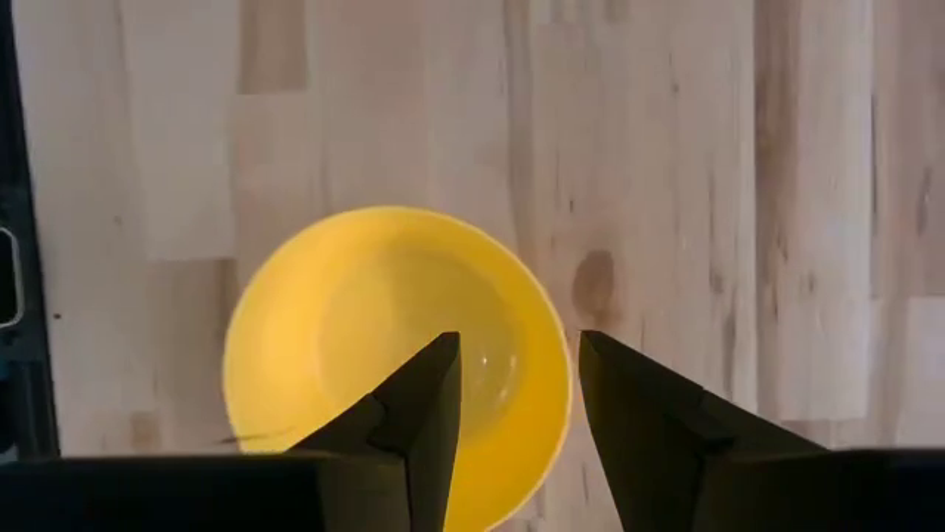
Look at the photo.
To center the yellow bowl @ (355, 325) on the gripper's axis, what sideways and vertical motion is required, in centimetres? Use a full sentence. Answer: To center the yellow bowl @ (355, 325) on the tool axis, the gripper moves 6.6 centimeters to the left and 4.2 centimeters down.
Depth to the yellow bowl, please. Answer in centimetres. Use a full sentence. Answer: The yellow bowl is at a depth of 21.1 centimeters.
